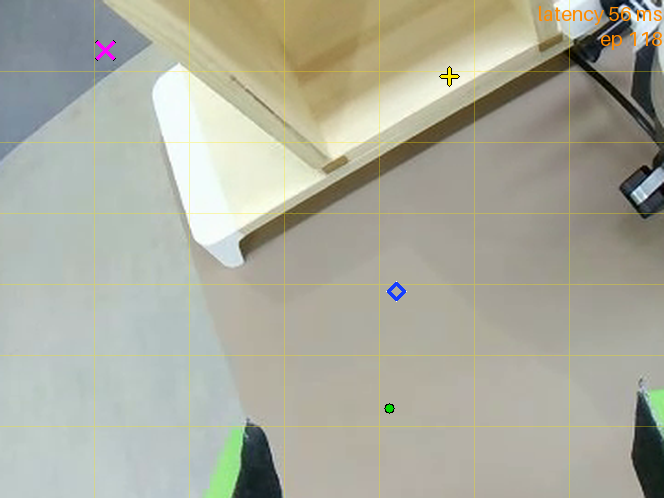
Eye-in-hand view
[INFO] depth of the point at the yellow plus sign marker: 48.5 cm.
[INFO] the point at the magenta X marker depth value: 194.4 cm.
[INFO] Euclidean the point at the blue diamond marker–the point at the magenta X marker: 172.9 cm.
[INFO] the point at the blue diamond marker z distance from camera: 53.6 cm.
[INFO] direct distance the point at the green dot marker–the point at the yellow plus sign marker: 26.2 cm.
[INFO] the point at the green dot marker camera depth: 51.5 cm.
